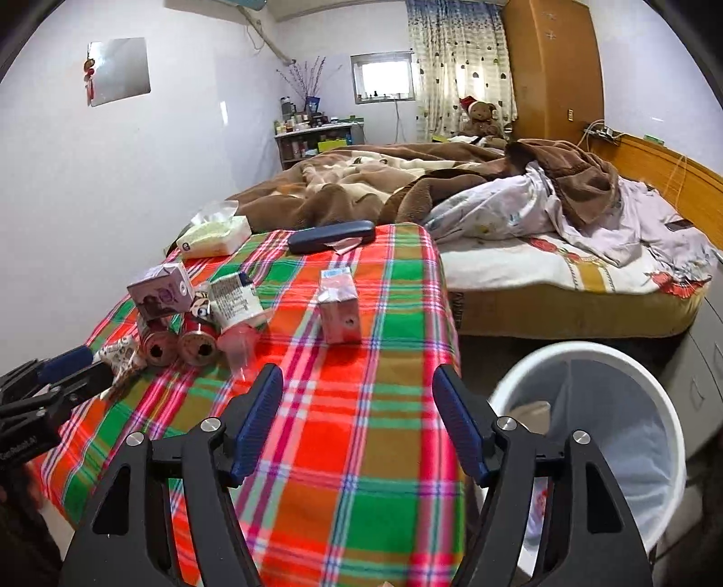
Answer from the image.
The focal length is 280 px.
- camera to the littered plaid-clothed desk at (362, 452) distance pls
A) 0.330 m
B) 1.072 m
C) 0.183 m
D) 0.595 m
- C) 0.183 m
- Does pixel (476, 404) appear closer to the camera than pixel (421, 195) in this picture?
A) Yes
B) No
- A) Yes
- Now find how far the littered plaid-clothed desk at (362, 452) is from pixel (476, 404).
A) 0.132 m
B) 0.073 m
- A) 0.132 m
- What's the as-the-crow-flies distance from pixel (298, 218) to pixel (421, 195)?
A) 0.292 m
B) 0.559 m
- A) 0.292 m
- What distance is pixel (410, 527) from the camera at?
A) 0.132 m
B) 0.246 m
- A) 0.132 m
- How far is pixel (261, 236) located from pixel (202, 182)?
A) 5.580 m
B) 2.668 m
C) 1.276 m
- C) 1.276 m
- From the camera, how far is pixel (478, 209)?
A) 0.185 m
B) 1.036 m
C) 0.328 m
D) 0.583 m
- D) 0.583 m
